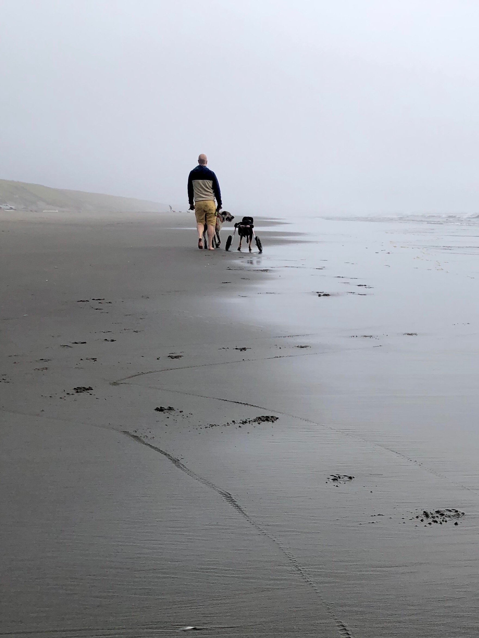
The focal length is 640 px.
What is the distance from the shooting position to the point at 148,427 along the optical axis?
110 inches

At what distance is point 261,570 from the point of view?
5.56 ft

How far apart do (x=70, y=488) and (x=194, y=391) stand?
50.9 inches

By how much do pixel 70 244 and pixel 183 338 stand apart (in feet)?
30.4

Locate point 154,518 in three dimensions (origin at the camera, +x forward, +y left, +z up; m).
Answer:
(1.96, 0.26, -0.61)

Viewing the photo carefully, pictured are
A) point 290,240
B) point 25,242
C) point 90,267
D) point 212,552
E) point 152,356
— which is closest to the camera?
point 212,552

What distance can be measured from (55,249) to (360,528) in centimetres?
1074

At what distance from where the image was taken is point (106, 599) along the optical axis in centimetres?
156

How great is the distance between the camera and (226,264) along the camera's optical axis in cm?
1017

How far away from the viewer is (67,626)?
1.47 metres

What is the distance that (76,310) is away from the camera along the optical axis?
5.68 m

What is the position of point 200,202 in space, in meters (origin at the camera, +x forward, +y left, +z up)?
(12.45, 0.75, 2.26)

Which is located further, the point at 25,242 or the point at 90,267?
the point at 25,242

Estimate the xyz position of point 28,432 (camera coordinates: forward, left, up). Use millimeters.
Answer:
(2678, 878, -473)

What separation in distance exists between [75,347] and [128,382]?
94cm

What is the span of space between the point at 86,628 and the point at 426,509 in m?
1.12

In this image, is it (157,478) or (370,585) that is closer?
(370,585)

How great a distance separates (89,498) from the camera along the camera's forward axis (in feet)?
6.84

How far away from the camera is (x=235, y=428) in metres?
2.82

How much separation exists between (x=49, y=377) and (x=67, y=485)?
145cm

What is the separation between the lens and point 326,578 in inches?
65.5

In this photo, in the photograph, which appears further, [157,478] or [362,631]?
[157,478]

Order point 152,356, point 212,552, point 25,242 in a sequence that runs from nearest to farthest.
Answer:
point 212,552 → point 152,356 → point 25,242
